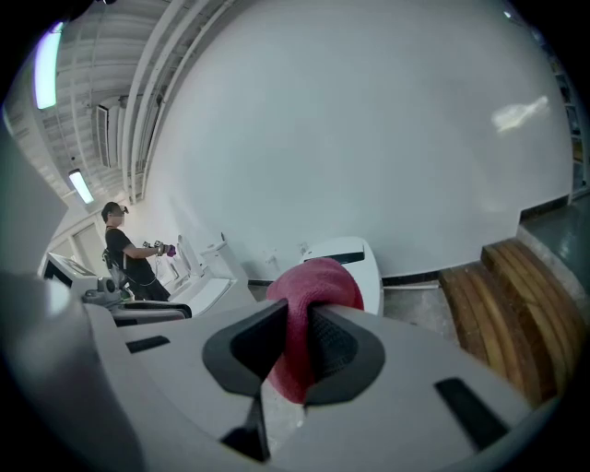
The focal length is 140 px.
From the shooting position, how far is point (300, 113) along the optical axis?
0.640 meters

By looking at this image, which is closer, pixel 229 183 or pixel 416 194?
pixel 416 194

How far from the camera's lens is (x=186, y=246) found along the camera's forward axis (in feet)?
4.314

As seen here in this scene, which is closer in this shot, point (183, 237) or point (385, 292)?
point (385, 292)

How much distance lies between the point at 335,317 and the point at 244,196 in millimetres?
1142

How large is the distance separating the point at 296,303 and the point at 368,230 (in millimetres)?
818

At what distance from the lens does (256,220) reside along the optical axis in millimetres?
1124

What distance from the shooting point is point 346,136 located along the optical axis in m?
0.612

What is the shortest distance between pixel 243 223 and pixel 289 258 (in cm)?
51.1

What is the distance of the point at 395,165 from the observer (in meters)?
0.574

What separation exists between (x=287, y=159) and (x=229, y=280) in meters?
1.002

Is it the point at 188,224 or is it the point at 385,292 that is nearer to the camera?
the point at 385,292

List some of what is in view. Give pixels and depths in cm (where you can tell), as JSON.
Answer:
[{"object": "cloth", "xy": [309, 296], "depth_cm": 9.3}, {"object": "person", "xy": [124, 253]}, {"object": "lid", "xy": [346, 259], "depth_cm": 58.6}]

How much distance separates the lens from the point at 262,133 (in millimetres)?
774

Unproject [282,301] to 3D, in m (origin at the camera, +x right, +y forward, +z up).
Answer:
(-0.010, 0.094, -0.050)

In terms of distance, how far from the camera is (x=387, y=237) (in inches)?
29.42

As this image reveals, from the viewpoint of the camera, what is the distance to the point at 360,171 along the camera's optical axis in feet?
2.168

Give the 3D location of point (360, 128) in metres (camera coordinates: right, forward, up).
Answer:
(0.327, 0.563, 0.530)
